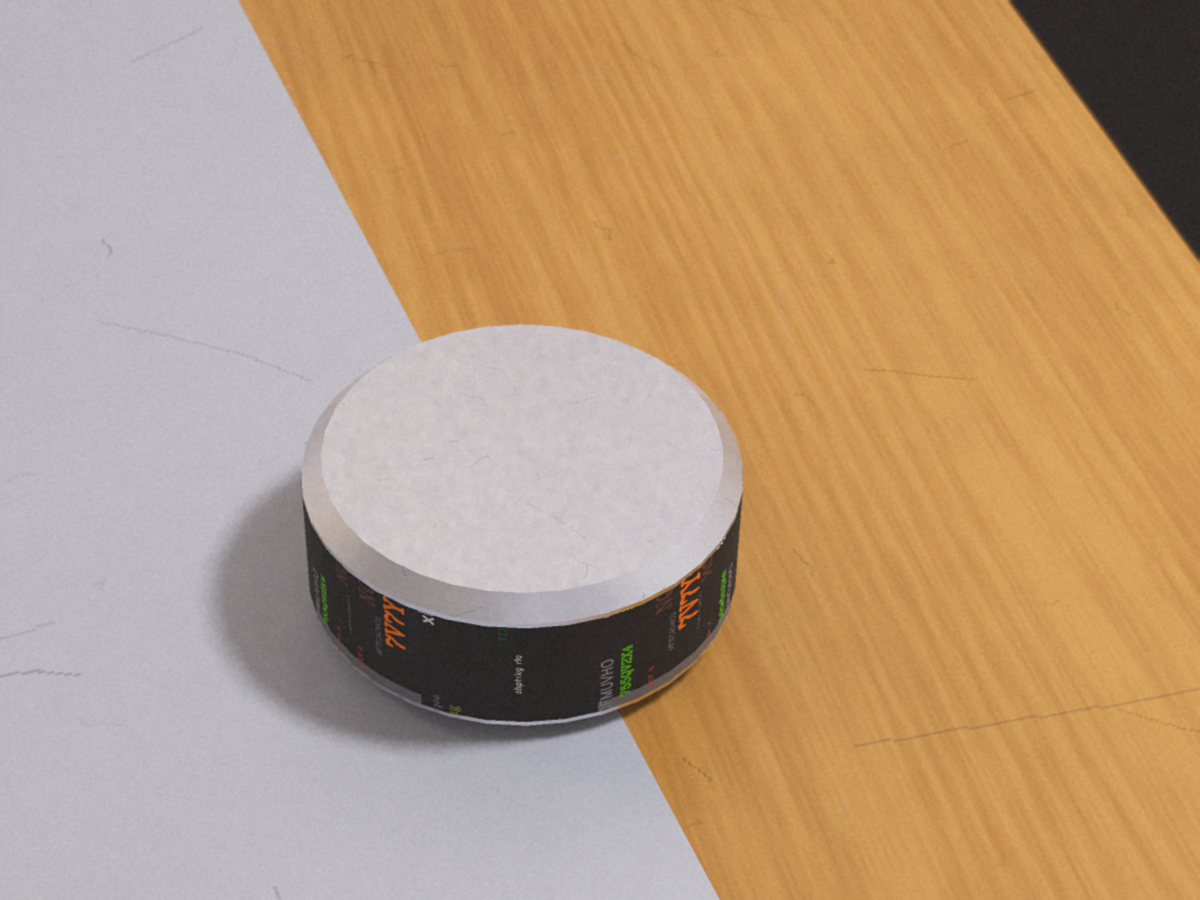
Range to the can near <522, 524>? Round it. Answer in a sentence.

From the viewpoint of this photo, the can near <522, 524> is 19 inches away.

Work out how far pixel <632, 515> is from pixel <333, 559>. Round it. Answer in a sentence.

The Euclidean distance from pixel <632, 515> to pixel <333, 559> measures 2 inches.

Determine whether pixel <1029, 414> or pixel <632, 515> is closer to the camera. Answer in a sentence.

Between pixel <1029, 414> and pixel <632, 515>, the one that comes first in depth is pixel <632, 515>.

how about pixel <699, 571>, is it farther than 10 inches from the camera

Yes.

